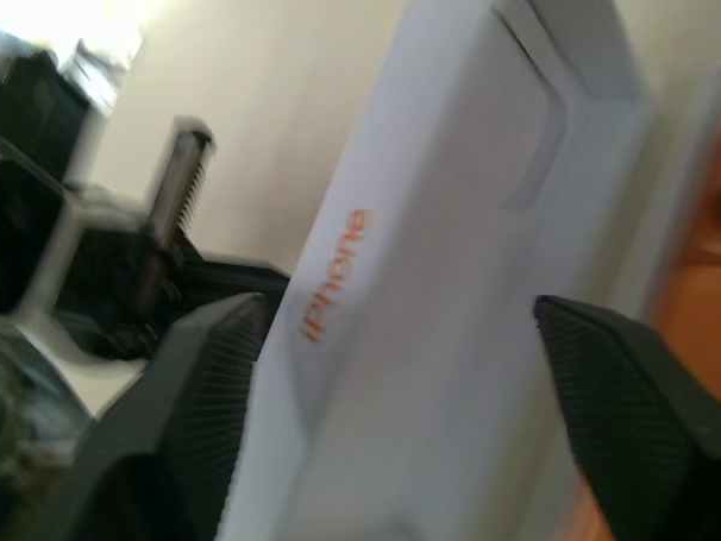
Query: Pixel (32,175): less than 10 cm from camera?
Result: no
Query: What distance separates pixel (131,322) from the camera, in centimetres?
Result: Close to 15.5 cm.
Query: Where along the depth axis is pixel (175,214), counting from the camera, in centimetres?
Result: Its depth is about 16.3 cm.
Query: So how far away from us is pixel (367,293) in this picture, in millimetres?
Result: I'd estimate 98 mm.
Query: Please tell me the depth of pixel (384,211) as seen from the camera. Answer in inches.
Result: Approximately 4.0 in.
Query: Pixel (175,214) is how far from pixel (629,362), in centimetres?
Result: I get 14.4 cm.
